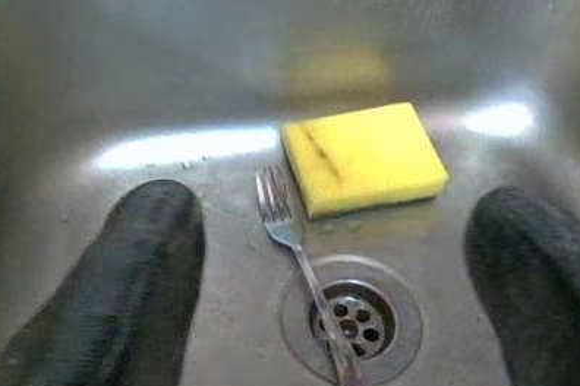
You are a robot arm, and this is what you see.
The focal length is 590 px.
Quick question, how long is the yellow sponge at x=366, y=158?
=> about 3.7 inches
